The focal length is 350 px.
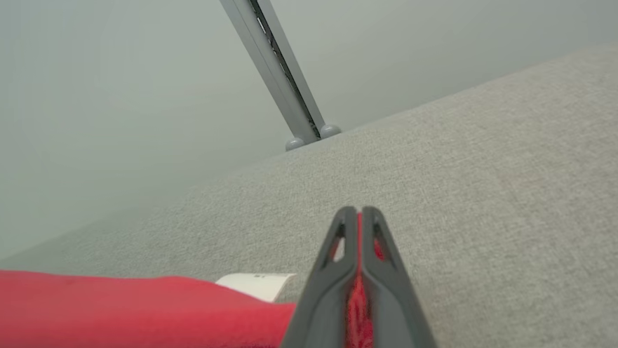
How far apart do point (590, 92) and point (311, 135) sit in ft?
1.589

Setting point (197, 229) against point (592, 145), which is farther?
point (197, 229)

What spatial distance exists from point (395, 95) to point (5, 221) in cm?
86.5

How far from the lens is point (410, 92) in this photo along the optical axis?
0.600 meters

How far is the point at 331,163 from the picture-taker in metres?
0.294

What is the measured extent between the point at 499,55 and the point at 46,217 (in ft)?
3.127

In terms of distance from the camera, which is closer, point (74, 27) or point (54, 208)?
point (74, 27)

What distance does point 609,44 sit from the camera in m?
0.282

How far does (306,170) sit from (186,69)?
0.396 metres

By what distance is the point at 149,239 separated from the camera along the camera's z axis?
12.47 inches

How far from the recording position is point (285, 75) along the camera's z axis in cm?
61.1

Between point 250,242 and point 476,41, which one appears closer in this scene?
point 250,242

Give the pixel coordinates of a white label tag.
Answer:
(254, 284)

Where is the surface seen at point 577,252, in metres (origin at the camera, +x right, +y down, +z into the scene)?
(0.119, 0.034, 0.134)

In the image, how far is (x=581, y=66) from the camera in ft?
0.854

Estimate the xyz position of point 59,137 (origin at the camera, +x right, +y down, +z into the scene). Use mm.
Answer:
(-444, -64, 685)

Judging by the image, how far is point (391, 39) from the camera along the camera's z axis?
0.556 m

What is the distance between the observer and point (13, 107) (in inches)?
25.76
